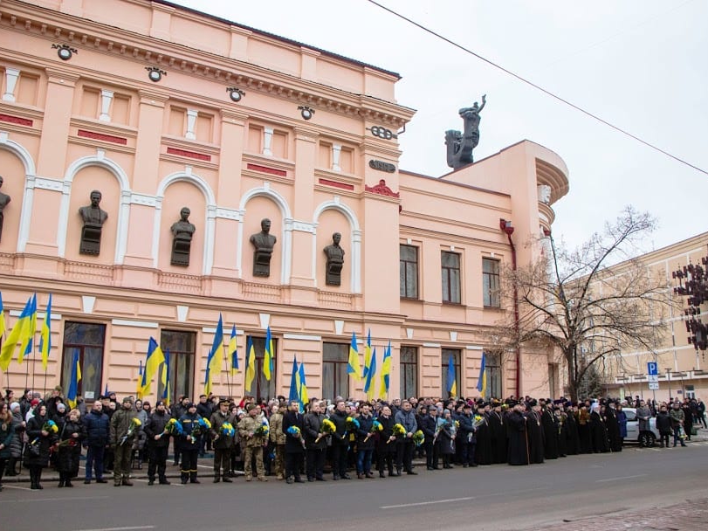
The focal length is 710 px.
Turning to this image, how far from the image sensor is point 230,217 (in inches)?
965

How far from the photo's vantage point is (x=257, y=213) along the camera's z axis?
83.6 ft

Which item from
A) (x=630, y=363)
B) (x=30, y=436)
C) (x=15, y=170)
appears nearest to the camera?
(x=30, y=436)

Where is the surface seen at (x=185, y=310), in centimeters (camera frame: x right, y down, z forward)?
(-548, 146, 2294)

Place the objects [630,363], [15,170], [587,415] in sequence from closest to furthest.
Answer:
[15,170], [587,415], [630,363]

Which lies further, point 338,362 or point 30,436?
point 338,362

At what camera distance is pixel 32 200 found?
2113cm

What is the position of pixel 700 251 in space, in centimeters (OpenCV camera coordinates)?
(3146, -123, 6470)

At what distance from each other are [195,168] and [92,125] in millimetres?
3591

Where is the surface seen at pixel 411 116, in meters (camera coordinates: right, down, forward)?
(2.37, -6.12, 29.11)

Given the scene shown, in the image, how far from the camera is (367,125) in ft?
92.8

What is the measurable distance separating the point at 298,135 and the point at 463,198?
963 centimetres

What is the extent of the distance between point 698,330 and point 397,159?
143 feet

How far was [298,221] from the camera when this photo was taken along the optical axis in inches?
1022

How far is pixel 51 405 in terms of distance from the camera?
1621 cm

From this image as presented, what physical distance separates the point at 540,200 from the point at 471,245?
17.9ft

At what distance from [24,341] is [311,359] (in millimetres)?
10117

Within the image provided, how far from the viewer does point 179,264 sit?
2337cm

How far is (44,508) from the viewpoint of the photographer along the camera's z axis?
11.3 meters

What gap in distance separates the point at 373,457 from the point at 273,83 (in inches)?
546

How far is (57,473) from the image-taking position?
17242mm

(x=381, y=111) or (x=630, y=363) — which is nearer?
(x=381, y=111)

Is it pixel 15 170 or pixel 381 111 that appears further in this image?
pixel 381 111
